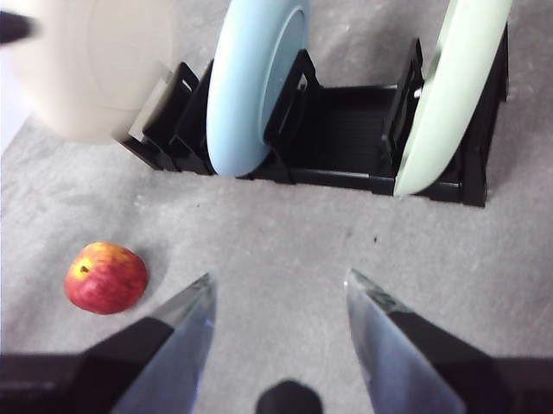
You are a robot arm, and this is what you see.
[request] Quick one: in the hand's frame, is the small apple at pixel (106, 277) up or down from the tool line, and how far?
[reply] Go 0.131 m down.
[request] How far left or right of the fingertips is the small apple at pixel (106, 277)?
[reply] Roughly 0.172 m left.
